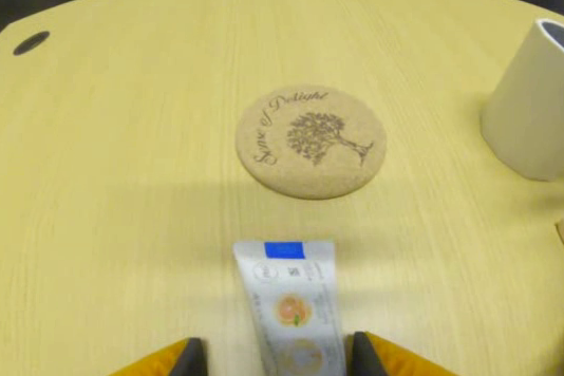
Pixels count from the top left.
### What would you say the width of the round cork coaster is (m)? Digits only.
0.100

